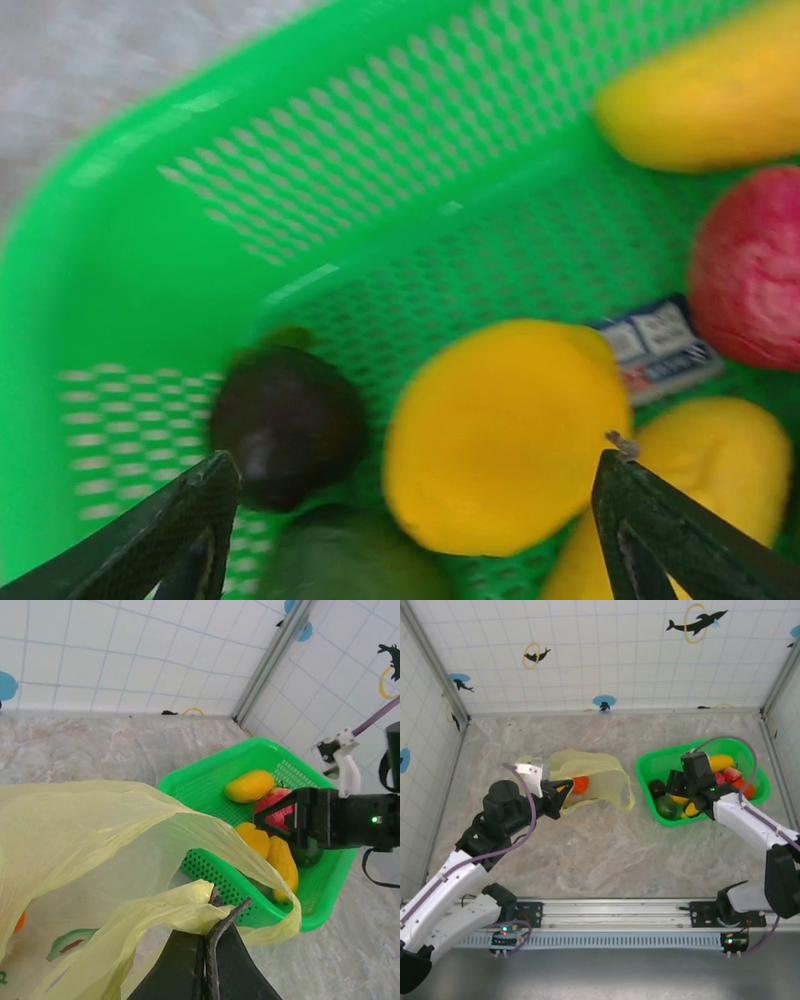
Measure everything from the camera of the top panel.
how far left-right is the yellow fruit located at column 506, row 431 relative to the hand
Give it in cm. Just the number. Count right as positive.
+2.7
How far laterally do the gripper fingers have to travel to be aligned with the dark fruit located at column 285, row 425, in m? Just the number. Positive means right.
-0.042
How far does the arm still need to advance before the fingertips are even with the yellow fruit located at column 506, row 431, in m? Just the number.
0.041
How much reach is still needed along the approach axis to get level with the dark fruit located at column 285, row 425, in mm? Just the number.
55
